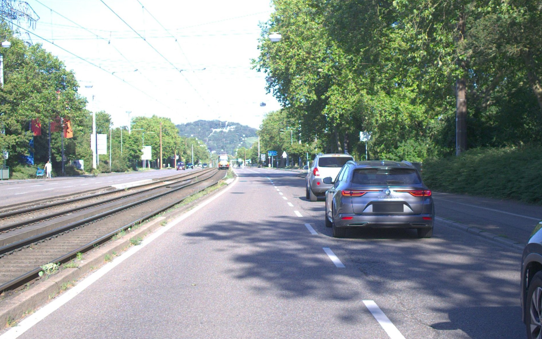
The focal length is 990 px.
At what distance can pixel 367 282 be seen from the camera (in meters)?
12.0

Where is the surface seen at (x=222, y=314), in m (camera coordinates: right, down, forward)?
(-0.47, 1.39, 9.54)

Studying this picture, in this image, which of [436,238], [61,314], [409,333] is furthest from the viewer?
[436,238]

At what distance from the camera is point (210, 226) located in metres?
21.1

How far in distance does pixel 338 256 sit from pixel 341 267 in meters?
1.40

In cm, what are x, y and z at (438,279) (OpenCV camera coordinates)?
(209, 137, 1235)

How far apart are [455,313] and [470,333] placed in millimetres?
1141

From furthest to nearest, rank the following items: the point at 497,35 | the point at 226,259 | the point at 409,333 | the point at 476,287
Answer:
the point at 497,35 → the point at 226,259 → the point at 476,287 → the point at 409,333

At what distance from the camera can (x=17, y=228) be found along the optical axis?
80.2 feet

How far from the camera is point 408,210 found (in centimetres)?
1695

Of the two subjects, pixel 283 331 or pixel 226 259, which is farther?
pixel 226 259

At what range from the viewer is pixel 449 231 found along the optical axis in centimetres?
2043

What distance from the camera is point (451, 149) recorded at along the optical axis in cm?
4477

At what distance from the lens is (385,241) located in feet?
58.8

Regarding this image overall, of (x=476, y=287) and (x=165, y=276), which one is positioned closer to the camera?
(x=476, y=287)

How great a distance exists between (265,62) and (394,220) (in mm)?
62209

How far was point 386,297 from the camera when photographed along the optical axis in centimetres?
1075

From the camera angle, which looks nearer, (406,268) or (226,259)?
(406,268)

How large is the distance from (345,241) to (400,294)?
6.82 m

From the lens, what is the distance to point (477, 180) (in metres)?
37.5

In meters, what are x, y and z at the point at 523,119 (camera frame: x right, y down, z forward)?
(10.17, -2.00, 39.78)

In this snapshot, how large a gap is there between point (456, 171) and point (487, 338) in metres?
32.7

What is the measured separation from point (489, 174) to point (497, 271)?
74.3 feet
